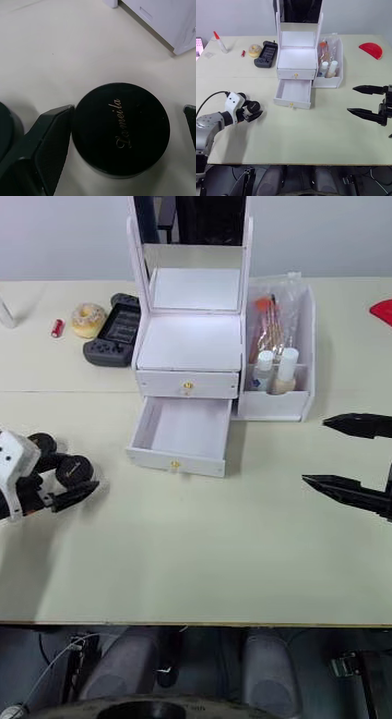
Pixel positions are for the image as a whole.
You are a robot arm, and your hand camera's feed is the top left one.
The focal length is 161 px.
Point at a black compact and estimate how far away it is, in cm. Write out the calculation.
Position in the image: (120, 129)
Opposite edges: (83, 97), (157, 160)
Apparent size = sqrt((157 - 83)^2 + (160 - 97)^2) = 97 px
True size ≈ 5.3 cm
Depth = focal length * true size / apparent size = 161 * 5.3 / 97 = 8.8 cm
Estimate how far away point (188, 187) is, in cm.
9.4
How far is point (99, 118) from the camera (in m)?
0.091
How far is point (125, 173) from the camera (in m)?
0.077
